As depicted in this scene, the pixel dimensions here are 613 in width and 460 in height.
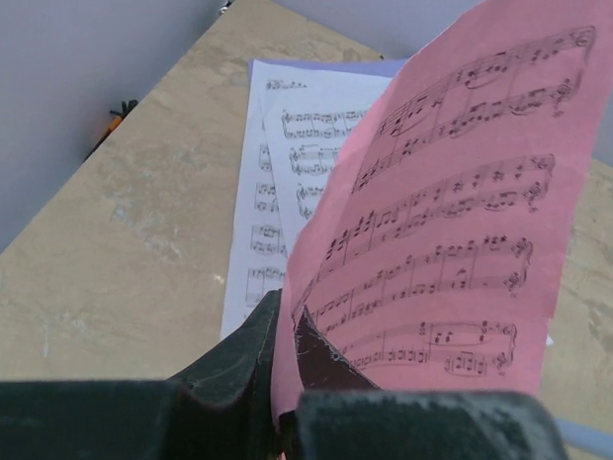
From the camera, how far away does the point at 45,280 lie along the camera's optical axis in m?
0.330

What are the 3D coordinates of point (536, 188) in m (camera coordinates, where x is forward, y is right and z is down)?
(0.147, 0.080, -0.014)

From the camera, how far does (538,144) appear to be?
14.3 cm

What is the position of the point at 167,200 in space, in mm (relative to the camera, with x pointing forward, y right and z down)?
(374, -122, -26)

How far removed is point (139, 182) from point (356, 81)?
250 millimetres

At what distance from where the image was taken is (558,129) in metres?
0.142

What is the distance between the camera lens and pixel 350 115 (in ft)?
1.458

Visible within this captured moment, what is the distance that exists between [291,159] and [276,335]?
32.4cm

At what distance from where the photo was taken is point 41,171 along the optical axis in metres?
0.358

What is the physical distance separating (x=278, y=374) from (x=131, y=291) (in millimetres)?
289

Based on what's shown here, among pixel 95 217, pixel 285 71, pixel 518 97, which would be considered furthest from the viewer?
pixel 285 71

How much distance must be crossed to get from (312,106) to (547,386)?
0.338 meters

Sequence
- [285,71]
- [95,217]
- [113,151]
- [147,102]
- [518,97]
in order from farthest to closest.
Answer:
[285,71], [147,102], [113,151], [95,217], [518,97]

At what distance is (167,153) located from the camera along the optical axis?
1.294ft

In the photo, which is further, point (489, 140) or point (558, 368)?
point (558, 368)

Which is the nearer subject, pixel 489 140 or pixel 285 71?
pixel 489 140

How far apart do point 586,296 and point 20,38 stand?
1.682 ft

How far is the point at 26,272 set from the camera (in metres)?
0.330

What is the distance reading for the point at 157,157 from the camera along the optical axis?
1.282 ft

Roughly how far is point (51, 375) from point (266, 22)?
412 millimetres

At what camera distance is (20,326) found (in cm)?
31.3

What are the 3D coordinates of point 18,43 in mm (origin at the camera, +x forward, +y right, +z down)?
(283, -193, -125)

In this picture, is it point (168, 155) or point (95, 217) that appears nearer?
point (95, 217)
